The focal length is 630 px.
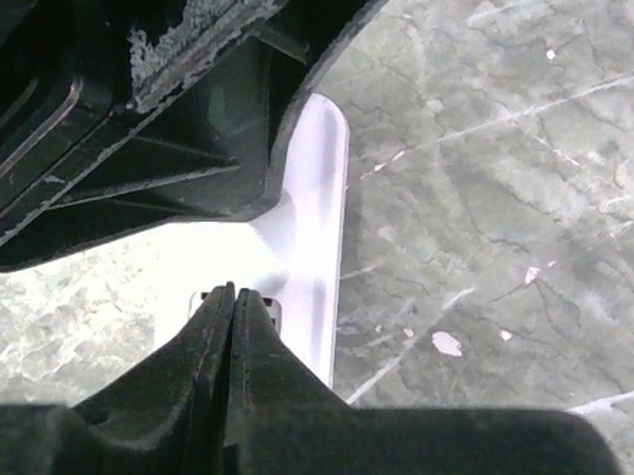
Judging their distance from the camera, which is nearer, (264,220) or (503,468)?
(503,468)

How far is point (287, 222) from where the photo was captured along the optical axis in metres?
0.16

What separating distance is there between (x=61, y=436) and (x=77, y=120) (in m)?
0.04

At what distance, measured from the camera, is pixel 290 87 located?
0.09m

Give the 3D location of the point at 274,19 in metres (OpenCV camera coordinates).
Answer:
(-0.005, -0.026, 0.073)

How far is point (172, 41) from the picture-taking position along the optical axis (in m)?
0.07

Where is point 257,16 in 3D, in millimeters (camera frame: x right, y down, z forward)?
(-6, -22, 62)

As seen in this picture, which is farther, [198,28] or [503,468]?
[198,28]

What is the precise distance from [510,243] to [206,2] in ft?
0.42

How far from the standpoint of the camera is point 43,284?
191 millimetres

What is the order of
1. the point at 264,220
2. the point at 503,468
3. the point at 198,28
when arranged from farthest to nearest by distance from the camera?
the point at 264,220 > the point at 198,28 > the point at 503,468

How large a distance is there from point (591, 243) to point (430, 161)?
0.05 meters

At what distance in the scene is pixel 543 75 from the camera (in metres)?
0.17

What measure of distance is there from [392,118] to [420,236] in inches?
1.32

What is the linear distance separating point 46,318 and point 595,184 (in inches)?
6.44

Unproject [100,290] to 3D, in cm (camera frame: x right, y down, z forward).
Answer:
(-6.7, 1.6, 18.8)

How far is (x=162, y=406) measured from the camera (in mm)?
77

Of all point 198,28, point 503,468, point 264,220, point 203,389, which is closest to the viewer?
point 503,468

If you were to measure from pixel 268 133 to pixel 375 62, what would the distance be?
7.3cm

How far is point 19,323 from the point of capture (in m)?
0.19

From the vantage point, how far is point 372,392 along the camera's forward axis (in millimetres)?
176

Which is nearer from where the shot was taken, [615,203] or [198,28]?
[198,28]

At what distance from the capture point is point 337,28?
74mm
